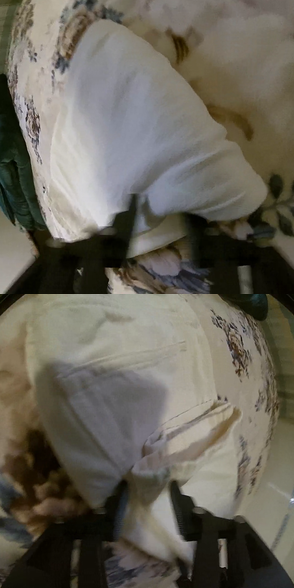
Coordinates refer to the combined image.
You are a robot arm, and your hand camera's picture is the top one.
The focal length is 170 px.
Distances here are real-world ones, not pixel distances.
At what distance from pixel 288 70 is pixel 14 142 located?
840 millimetres

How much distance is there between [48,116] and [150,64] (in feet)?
0.966

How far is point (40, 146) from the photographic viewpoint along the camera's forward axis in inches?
15.86

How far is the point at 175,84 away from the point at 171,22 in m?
0.058

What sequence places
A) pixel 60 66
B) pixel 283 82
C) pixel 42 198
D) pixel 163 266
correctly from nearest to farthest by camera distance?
pixel 283 82, pixel 163 266, pixel 60 66, pixel 42 198

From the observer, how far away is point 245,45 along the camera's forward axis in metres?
0.076

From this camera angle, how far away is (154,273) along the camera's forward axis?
0.579 feet

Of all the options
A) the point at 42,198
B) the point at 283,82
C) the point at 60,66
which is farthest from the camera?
the point at 42,198

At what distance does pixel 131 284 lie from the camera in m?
0.236

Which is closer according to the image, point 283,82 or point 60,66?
point 283,82

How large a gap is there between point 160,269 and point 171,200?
13.1cm

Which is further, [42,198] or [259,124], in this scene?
[42,198]

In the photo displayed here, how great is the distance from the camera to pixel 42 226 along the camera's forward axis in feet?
2.902

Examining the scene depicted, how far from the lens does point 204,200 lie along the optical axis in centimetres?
9.0

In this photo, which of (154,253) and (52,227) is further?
(52,227)

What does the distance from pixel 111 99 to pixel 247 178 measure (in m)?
0.111

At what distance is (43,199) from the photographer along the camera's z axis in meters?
0.586

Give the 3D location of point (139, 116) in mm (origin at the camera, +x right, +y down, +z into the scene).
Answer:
(-5, -20, 110)

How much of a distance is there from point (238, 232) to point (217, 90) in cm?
10.1

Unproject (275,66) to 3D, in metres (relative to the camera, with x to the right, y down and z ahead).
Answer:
(0.072, -0.047, 0.068)

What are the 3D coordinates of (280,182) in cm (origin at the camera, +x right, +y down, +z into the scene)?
(8.5, 2.2, 8.2)

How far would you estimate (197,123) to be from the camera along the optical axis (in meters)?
0.089

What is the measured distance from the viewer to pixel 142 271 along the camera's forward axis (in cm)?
19.4
